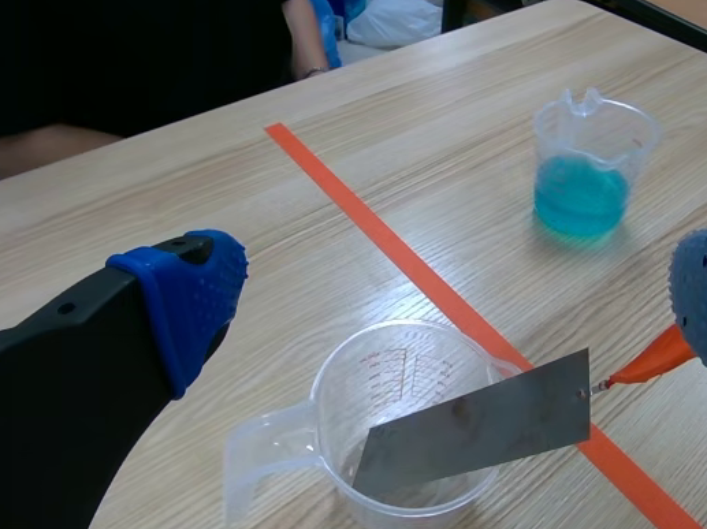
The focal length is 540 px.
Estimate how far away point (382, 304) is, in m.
0.392
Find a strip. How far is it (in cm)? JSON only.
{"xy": [640, 490], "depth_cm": 30.5}
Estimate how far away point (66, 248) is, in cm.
42.2
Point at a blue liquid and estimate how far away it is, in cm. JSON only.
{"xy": [580, 200], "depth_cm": 41.5}
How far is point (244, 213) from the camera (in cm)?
45.4
